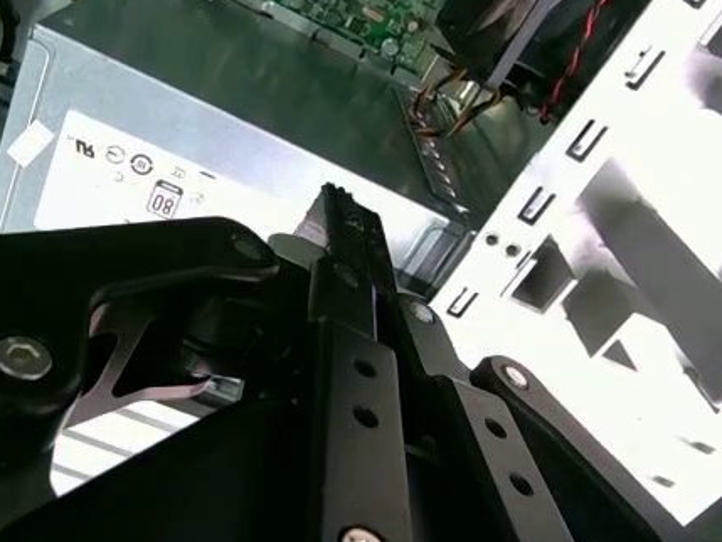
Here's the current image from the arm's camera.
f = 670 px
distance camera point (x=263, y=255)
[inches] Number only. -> 5
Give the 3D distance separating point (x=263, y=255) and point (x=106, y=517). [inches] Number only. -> 2
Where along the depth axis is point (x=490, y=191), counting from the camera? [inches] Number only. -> 10
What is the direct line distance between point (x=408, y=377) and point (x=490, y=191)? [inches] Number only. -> 6
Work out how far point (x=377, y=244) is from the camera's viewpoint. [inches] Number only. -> 6
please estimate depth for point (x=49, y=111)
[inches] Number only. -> 7
